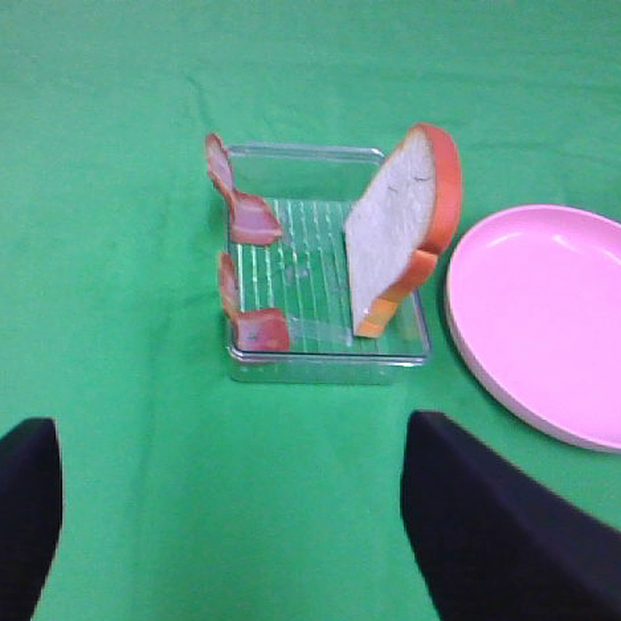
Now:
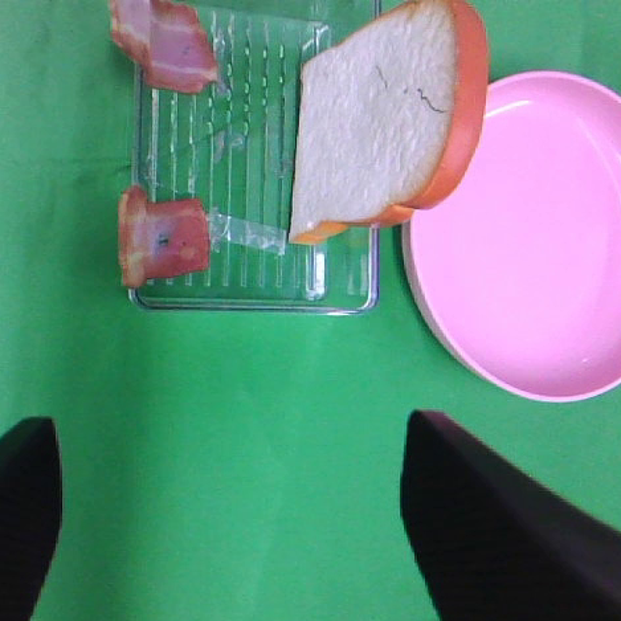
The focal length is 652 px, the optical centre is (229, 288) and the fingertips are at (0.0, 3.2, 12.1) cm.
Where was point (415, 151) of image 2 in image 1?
[420, 209]
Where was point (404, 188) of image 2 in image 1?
[419, 235]
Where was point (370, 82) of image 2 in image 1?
[386, 198]
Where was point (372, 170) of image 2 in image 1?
[398, 242]
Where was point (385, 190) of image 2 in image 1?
[408, 245]
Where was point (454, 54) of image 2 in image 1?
[429, 145]
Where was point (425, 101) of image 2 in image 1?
[419, 180]
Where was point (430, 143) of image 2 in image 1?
[427, 198]
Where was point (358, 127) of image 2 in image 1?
[384, 227]
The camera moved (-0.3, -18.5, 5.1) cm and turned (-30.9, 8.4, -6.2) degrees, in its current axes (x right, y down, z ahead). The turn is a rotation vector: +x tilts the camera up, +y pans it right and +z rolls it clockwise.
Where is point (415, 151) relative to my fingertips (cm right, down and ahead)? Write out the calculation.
Same point in image 1: (420, 209)
Lens distortion: small
With the camera's turn undone = (420, 209) rotated by (30.9, -8.4, 6.2) degrees = (381, -182)
Parallax in y = -182 − 151 = -333 px
Pixels from centre = -182 − 288 = -470 px
Depth = (focal length × move down − pixels from centre × move ahead) ÷ parallax = (652 × (-18.5) − (-470) × 5.1) ÷ (-333) = (-12062 − (-2397)) ÷ (-333) = -9665 ÷ (-333) = 29.0 cm
Right of the camera = (x − centre x) × depth ÷ focal length = (415 − 229) × 29.0 ÷ 652 = 8.3 cm
Down from the camera = (y − centre y) × depth ÷ focal length = (151 − 288) × 29.0 ÷ 652 = -6.1 cm
Offset = (right, down, depth) − fingertips = (8.3, -6.1, 29.0) − (0.0, 3.2, 12.1) = (8.3, -9.3, 16.9) cm
If I closed now, would that point be between the fingertips? no
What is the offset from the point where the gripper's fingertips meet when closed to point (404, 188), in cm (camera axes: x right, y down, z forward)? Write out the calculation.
Same point in image 1: (419, 235)
Lens distortion: small
With the camera's turn undone = (419, 235) rotated by (30.9, -8.4, 6.2) degrees = (372, -146)
Parallax in y = -146 − 188 = -334 px
Pixels from centre = -146 − 288 = -434 px
Depth = (focal length × move down − pixels from centre × move ahead) ÷ parallax = (652 × (-18.5) − (-434) × 5.1) ÷ (-334) = (-12062 − (-2213.4)) ÷ (-334) = -9848.6 ÷ (-334) = 29.5 cm
Right of the camera = (x − centre x) × depth ÷ focal length = (404 − 229) × 29.5 ÷ 652 = 7.9 cm
Down from the camera = (y − centre y) × depth ÷ focal length = (188 − 288) × 29.5 ÷ 652 = -4.5 cm
Offset = (right, down, depth) − fingertips = (7.9, -4.5, 29.5) − (0.0, 3.2, 12.1) = (7.9, -7.7, 17.4) cm
If I closed now, would that point be between the fingertips? no
